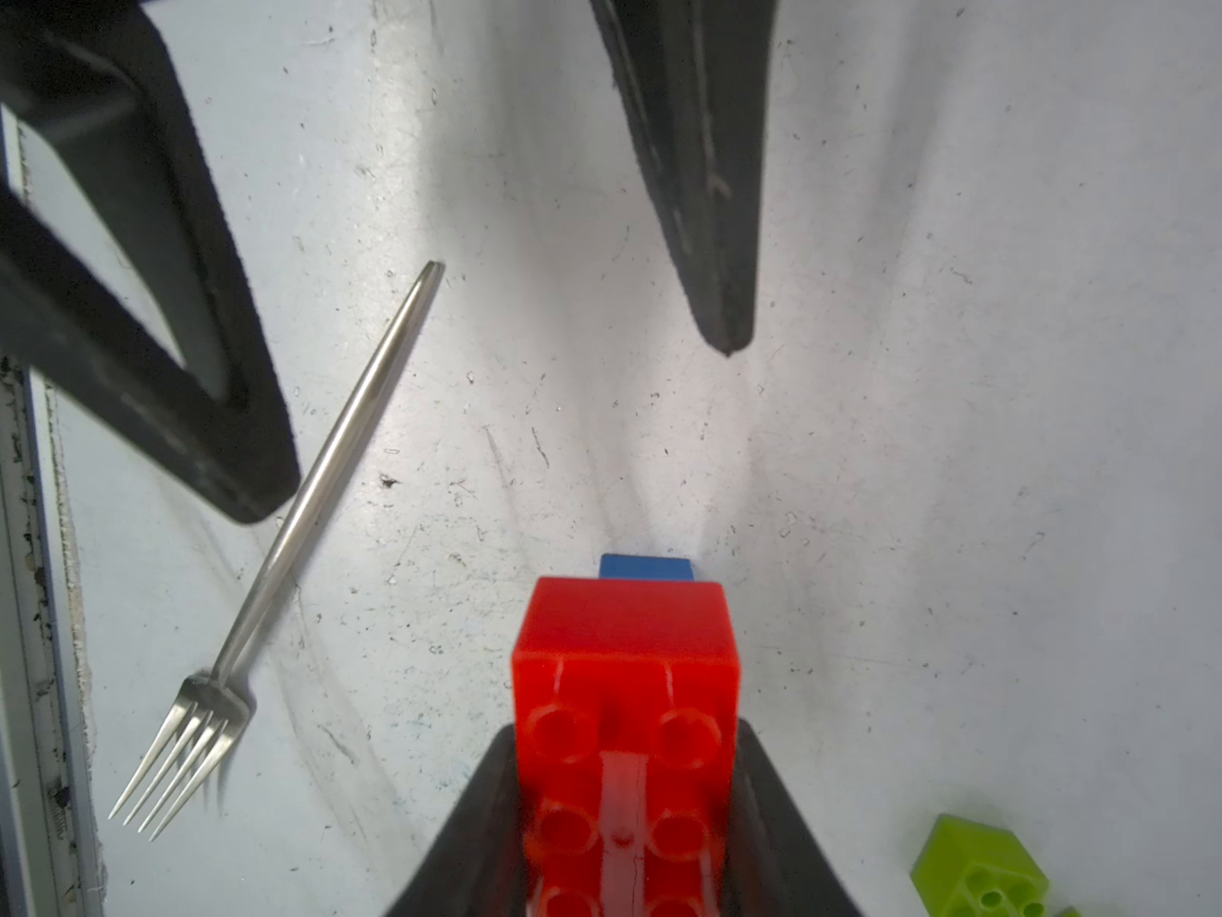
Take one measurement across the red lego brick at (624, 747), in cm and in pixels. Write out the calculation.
Real span ≈ 3.1 cm
Edge pixels: (517, 747), (735, 747)
Span in the image = 735 − 517 = 218 px
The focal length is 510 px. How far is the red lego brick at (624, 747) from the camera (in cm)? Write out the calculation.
Distance from the camera = focal length × real span ÷ span in the image = 510 × 3.1 ÷ 218 = 7.3 cm
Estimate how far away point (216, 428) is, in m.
0.068
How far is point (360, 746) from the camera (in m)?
0.203
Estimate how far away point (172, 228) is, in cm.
7.6
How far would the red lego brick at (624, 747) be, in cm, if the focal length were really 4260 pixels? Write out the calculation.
Distance from the camera = focal length × real span ÷ span in the image = 4260 × 3.1 ÷ 218 = 60.6 cm
